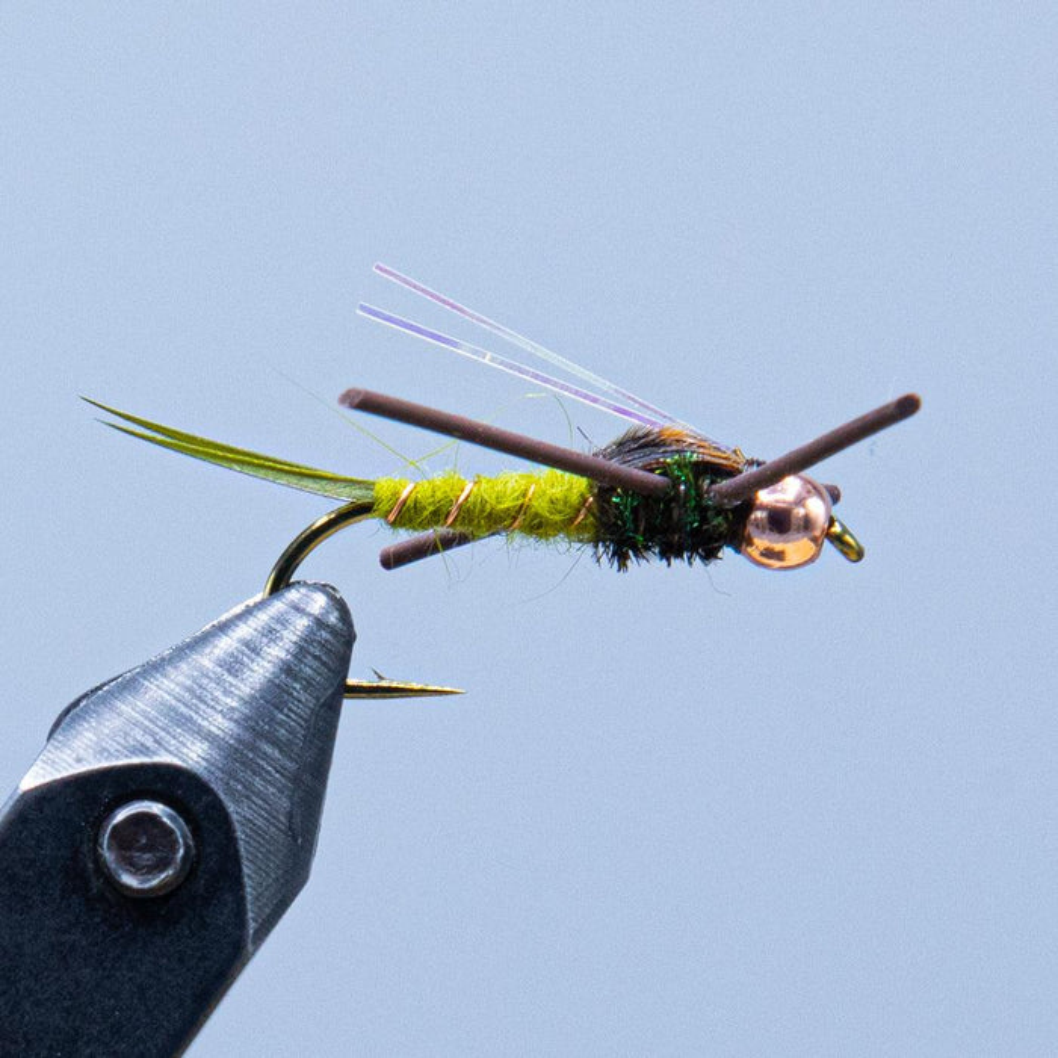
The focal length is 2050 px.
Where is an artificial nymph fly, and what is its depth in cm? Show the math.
Location: (576, 488)
Opposite edges: (117, 428), (836, 501)
Span in pixels = √((836 - 117)² + (501 - 428)²) = 723 px
Real span ≈ 2.1 cm
Distance = focal length × real span / span in pixels = 2050 × 2.1 / 723 = 6.0 cm
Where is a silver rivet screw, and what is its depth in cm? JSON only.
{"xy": [145, 848], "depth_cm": 4.8}
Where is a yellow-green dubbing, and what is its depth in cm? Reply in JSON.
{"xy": [494, 505], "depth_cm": 5.9}
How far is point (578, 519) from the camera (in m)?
0.06
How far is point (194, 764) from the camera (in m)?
0.05
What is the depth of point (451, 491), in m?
0.06
